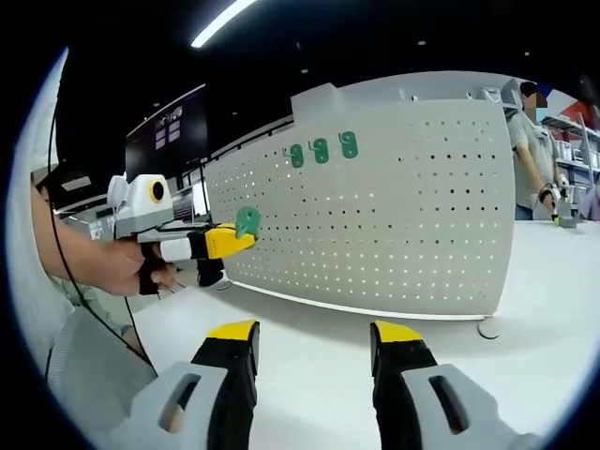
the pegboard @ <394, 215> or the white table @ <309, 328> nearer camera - the pegboard
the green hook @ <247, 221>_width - 0.024 metres
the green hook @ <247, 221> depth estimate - 0.191 metres
